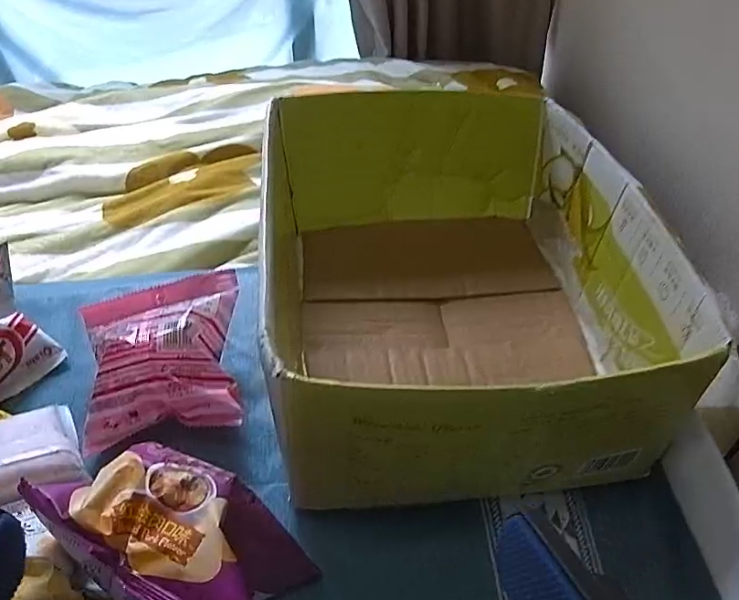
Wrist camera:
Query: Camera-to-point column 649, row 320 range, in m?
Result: 0.333 m
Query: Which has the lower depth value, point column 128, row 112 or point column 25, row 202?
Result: point column 25, row 202
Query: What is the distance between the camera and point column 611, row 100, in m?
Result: 1.209 m
